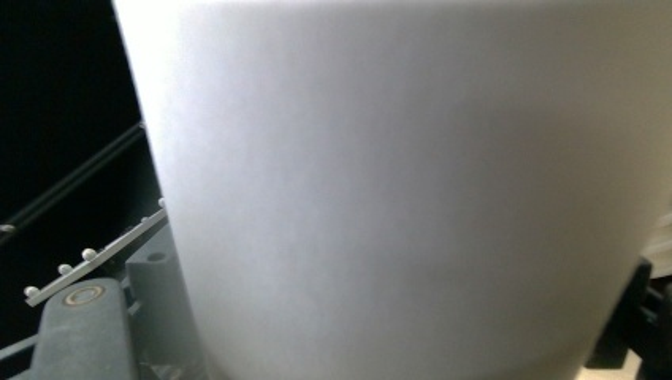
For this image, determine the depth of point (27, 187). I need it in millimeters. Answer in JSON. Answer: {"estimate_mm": 786}
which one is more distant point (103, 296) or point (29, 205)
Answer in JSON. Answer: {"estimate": "point (29, 205)"}
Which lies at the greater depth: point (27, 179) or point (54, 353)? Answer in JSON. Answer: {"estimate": "point (27, 179)"}
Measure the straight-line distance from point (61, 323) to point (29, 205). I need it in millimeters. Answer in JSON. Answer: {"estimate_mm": 984}
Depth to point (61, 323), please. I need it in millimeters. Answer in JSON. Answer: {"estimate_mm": 58}
